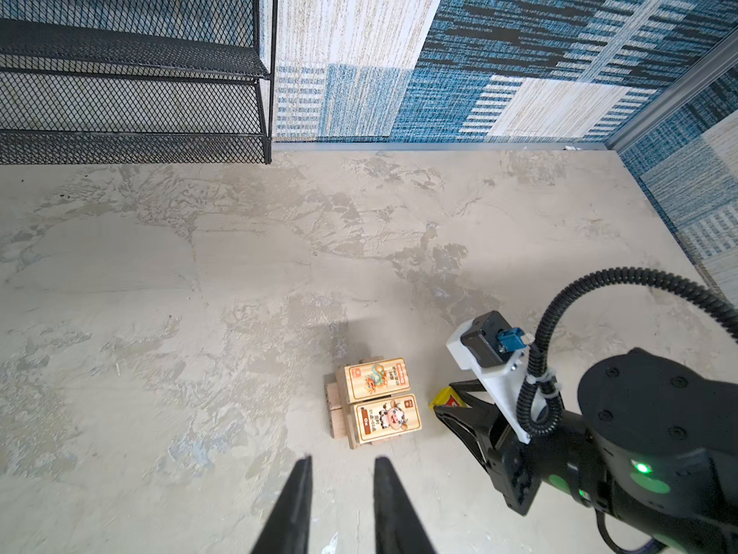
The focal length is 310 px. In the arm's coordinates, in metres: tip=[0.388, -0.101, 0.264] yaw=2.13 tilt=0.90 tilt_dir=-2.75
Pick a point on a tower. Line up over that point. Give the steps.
Tower: pixel (374, 402)
Spot straight below the gripper: (291, 424)
Gap right in the picture ≈ 0.068 m
Gap up in the picture ≈ 0.016 m
Picture right, in the arm's axes = (cos(yaw), sin(yaw)) = (cos(2.13), sin(2.13)) = (-0.531, 0.848)
Picture up, in the arm's axes = (-sin(yaw), cos(yaw)) = (-0.848, -0.531)
Move = gap right × picture right + gap up × picture up = 0.068 × (-0.531, 0.848) + 0.016 × (-0.848, -0.531) = (-0.050, 0.049) m
Goal = tip + move = (0.388, -0.101) + (-0.050, 0.049) = (0.338, -0.052) m
Distance to move = √((-0.050)² + 0.049²) = 0.070 m
Lined up to begin with (within 0.02 m)? 0.070 ≥ 0.02, so no
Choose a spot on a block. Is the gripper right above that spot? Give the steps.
Block: pixel (441, 395)
Spot straight below the gripper: (291, 424)
Gap right in the picture ≈ 0.165 m
Gap up in the picture ≈ 0.024 m
Picture right, in the arm's axes = (cos(yaw), sin(yaw)) = (cos(2.13), sin(2.13)) = (-0.531, 0.848)
Picture up, in the arm's axes = (-sin(yaw), cos(yaw)) = (-0.848, -0.531)
Move = gap right × picture right + gap up × picture up = 0.165 × (-0.531, 0.848) + 0.024 × (-0.848, -0.531) = (-0.108, 0.127) m
Goal = tip + move = (0.388, -0.101) + (-0.108, 0.127) = (0.280, 0.026) m
Distance to move = √((-0.108)² + 0.127²) = 0.167 m
Lined up (within 0.02 m)? 0.167 ≥ 0.02, so no
